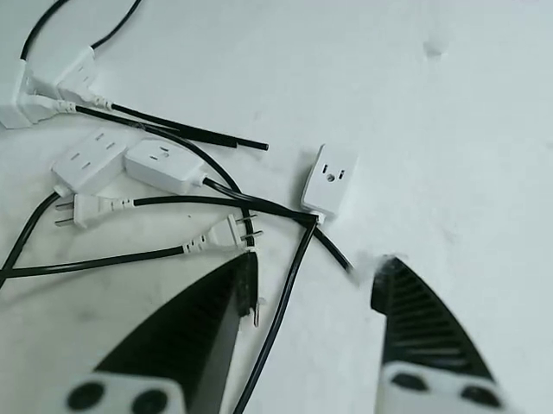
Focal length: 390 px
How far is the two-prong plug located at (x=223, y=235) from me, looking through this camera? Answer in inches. 10.2 in
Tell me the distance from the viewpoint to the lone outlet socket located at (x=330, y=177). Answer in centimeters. 27.1 cm
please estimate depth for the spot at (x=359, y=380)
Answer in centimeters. 23.0 cm
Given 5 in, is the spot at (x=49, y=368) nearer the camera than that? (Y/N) N
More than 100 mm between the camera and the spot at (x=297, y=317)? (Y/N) Y
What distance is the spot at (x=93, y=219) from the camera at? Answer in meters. 0.263 m
